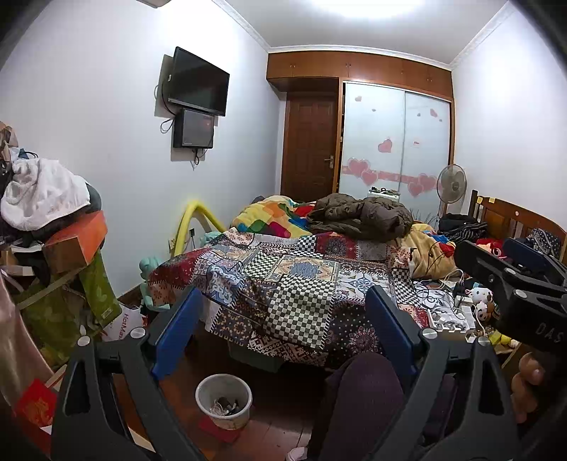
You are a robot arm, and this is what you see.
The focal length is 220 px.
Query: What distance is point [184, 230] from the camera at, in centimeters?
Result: Approx. 152.4 cm
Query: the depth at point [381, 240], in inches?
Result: Approx. 38.7 in
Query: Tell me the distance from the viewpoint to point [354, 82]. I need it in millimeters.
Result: Approx. 2184 mm
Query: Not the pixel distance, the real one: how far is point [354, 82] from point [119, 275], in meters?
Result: Approx. 3.076 m
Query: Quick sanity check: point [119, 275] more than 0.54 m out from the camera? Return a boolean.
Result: True
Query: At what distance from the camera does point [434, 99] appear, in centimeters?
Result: Approx. 193.7 cm
